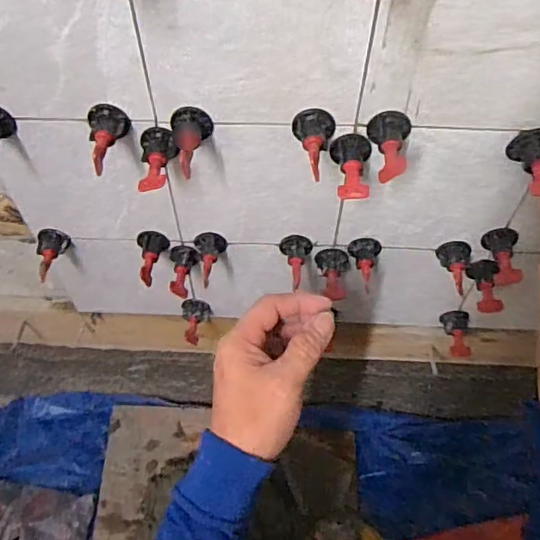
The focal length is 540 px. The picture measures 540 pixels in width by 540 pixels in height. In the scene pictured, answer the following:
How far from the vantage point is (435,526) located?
0.889 meters

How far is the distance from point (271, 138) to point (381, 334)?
0.350 metres

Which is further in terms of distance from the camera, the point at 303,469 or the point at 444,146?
the point at 303,469

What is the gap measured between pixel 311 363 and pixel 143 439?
0.655 m

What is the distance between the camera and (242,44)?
1.178 feet

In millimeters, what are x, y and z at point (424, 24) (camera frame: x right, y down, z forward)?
(95, -152, 342)

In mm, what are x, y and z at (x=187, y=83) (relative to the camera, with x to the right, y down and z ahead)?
(-59, -132, 383)

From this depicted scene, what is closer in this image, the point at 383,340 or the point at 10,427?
the point at 383,340

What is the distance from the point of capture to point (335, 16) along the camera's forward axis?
0.340 m

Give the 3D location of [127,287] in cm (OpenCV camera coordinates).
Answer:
(-16.3, 2.0, 60.9)

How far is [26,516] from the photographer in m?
0.831

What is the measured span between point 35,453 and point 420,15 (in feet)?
2.997

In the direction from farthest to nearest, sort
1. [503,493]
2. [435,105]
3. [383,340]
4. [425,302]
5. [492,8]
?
1. [503,493]
2. [383,340]
3. [425,302]
4. [435,105]
5. [492,8]

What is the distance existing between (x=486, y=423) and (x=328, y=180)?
0.613 meters

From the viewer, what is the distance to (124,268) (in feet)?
1.889

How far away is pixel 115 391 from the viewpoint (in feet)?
3.100

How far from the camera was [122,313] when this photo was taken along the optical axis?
65.8 cm

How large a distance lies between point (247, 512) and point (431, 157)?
30.0 centimetres

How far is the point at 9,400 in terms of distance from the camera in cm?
97.7

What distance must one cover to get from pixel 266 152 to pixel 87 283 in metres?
0.293

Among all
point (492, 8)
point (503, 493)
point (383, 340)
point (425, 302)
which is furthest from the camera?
point (503, 493)

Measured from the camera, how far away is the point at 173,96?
1.281 ft
